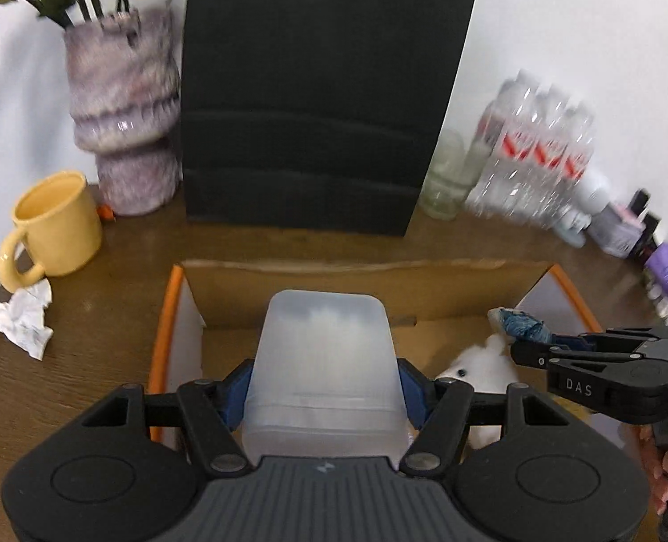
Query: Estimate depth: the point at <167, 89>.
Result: 275 millimeters.
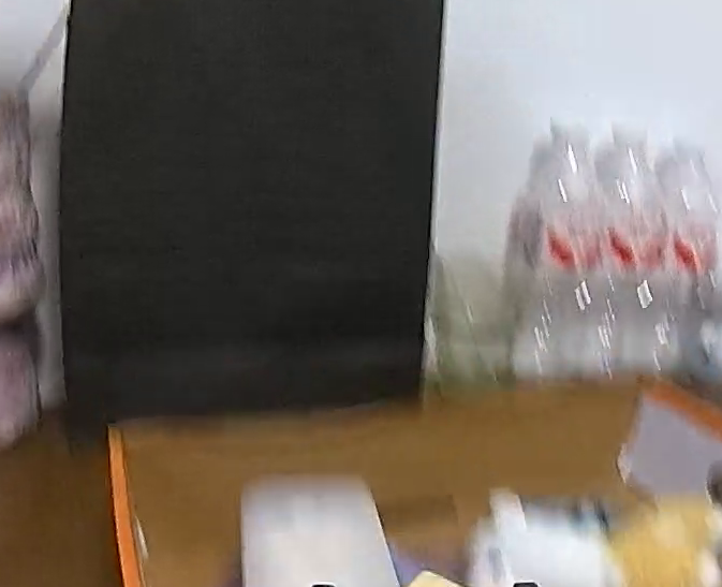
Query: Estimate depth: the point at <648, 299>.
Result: 694 millimeters.
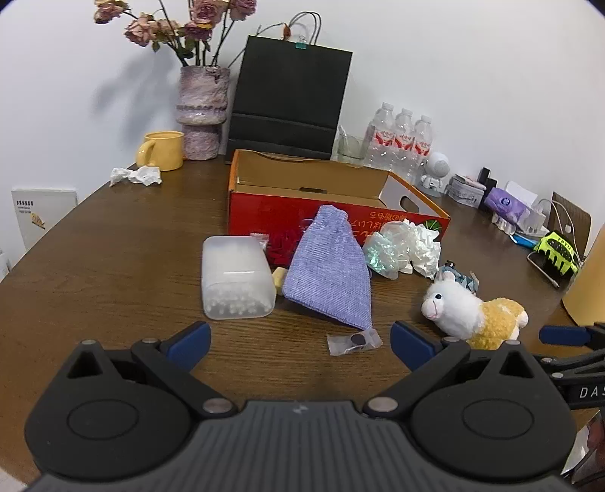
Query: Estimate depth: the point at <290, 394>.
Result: 195 millimeters.
